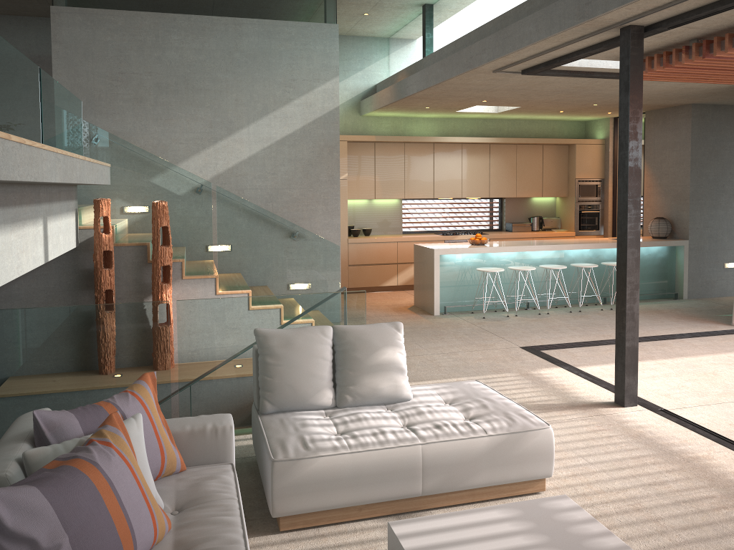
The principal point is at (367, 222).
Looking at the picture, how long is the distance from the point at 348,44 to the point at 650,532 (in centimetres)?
898

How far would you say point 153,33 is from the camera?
7390 millimetres

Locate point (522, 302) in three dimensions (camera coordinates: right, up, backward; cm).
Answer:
(217, -113, -887)

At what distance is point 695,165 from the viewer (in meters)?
9.54

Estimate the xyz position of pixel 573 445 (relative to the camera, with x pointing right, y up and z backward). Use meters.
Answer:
(1.38, -1.50, -4.23)

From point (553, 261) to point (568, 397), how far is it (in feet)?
13.8

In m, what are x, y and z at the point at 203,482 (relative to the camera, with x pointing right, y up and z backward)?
(-0.74, -1.17, -2.85)

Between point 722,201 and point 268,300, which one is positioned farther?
point 722,201

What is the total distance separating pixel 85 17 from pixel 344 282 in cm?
533

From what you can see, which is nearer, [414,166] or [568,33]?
[568,33]

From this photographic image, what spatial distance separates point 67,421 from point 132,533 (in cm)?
61

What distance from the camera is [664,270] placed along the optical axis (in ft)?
31.8

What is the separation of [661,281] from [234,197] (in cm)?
681

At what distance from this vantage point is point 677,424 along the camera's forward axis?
4.60 metres

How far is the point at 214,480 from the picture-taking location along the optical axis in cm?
287

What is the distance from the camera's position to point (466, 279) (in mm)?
8808

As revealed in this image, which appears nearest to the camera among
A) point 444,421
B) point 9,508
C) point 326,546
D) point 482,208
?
point 9,508

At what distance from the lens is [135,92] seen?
7.37 m

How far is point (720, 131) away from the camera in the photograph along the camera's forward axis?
963 centimetres

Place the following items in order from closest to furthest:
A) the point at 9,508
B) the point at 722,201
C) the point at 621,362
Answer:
the point at 9,508 → the point at 621,362 → the point at 722,201

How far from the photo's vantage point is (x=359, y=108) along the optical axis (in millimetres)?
10827

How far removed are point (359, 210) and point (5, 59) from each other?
7.79 meters

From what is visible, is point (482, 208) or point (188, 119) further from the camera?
point (482, 208)
